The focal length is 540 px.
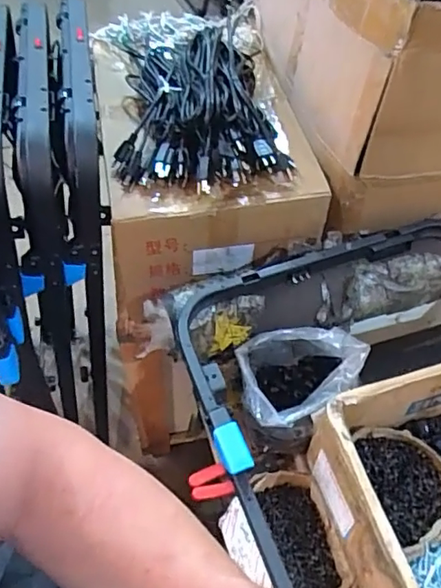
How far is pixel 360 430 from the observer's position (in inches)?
30.87

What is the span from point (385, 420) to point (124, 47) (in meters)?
0.853

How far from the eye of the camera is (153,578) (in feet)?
1.199

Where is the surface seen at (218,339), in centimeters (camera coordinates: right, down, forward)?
(-0.3, 6.6, 80.4)

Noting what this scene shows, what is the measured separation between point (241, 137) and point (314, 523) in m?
0.571

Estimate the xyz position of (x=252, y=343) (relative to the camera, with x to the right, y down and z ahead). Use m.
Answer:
(0.047, 0.073, 0.807)

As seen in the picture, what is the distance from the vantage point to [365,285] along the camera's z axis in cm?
82.1

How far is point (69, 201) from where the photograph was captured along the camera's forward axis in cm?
78.1

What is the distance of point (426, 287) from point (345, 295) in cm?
13.5

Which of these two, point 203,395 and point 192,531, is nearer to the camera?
point 192,531

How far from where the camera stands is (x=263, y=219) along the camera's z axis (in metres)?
0.838

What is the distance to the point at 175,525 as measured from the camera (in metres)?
0.386

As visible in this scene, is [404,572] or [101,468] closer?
[101,468]

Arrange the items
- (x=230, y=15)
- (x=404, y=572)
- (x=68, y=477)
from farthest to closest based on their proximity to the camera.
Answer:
(x=230, y=15), (x=404, y=572), (x=68, y=477)

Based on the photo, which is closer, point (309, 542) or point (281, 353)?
point (309, 542)

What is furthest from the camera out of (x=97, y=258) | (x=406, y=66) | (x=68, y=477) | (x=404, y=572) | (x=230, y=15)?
(x=230, y=15)

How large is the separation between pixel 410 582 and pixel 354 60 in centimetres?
66.0

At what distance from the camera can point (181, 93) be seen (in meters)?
0.885

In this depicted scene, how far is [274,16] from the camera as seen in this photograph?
1.069 metres

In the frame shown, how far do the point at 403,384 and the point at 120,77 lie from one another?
745 mm

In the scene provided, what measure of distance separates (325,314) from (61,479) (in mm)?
530

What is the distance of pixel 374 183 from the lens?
0.839 meters

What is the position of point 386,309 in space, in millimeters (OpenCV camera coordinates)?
(263, 23, 857)
